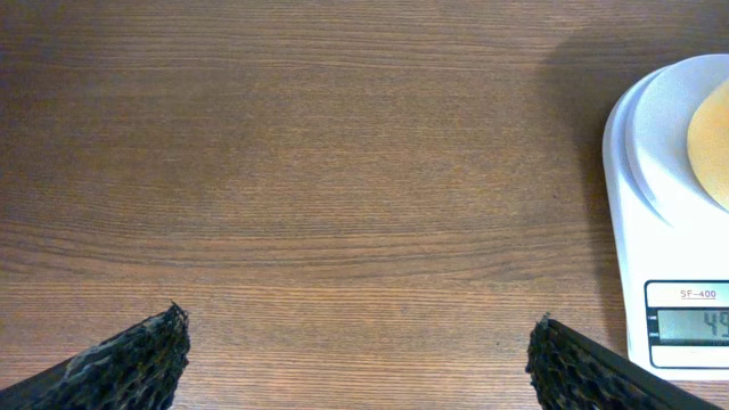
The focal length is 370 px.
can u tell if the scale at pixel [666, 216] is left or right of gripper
Right.
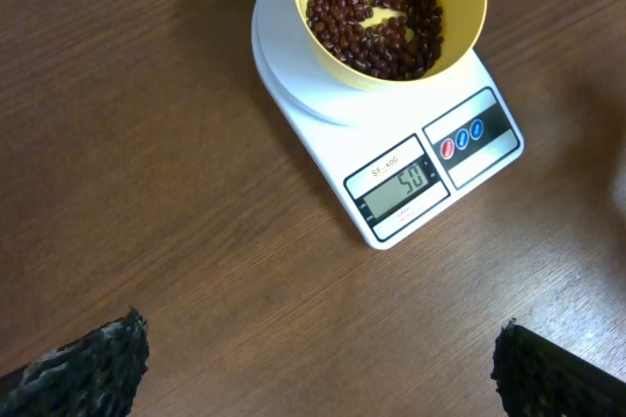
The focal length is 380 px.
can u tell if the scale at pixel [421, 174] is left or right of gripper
Right.
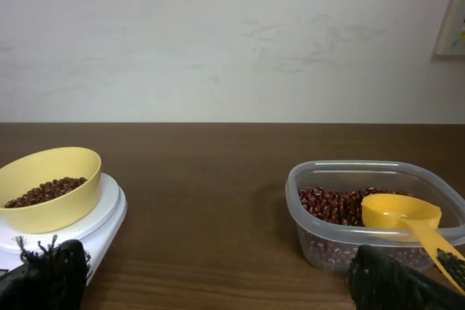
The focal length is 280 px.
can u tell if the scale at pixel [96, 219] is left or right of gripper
Left.
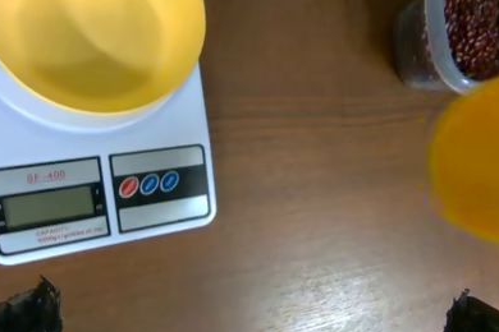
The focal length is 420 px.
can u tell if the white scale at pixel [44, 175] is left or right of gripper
Left.
